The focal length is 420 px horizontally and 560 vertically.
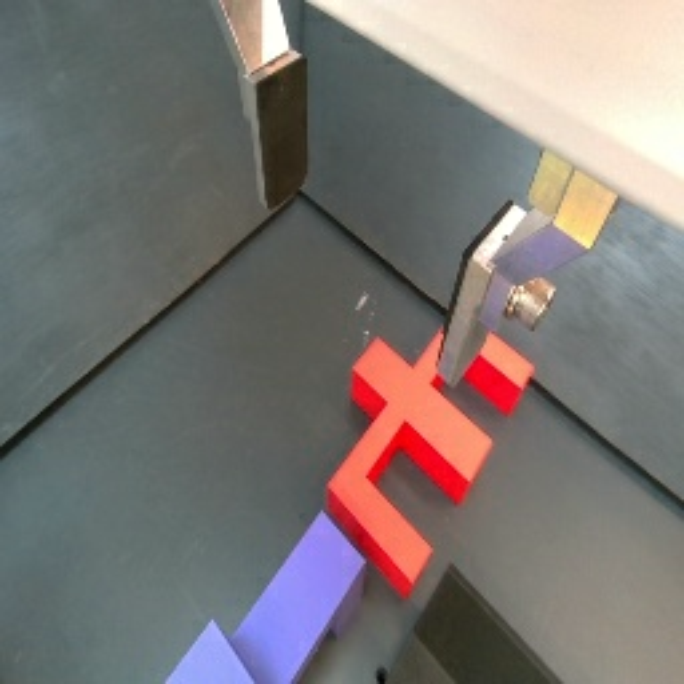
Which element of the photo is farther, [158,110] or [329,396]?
[158,110]

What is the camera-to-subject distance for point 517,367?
0.309 m

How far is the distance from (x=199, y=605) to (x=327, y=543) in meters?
0.105

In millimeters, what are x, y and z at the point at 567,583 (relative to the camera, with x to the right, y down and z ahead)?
(151, 115, 267)

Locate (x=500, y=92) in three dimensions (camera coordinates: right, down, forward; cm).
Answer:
(2.7, -3.1, 6.8)

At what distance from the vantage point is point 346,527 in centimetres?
27.8

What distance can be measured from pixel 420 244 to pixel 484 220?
57 mm

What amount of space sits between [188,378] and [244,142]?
18.2 centimetres

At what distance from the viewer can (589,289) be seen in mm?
311

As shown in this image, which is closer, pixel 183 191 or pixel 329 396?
pixel 329 396

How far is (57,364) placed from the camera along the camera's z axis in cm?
31.7

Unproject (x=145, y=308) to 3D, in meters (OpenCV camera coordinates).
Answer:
(-0.160, -0.023, 0.354)

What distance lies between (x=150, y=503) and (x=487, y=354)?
10.09 inches

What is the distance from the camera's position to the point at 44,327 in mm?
312

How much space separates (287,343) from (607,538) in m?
0.257

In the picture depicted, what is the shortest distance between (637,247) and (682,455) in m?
0.113

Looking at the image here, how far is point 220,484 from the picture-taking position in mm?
297

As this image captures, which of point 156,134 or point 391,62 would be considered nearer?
point 156,134

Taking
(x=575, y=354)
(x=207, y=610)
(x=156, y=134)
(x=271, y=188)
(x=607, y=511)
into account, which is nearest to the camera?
(x=271, y=188)

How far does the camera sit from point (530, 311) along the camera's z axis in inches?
4.42

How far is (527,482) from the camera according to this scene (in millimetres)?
299

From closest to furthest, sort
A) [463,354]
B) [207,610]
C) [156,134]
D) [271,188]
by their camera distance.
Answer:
1. [463,354]
2. [271,188]
3. [207,610]
4. [156,134]

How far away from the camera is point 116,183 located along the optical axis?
0.338m
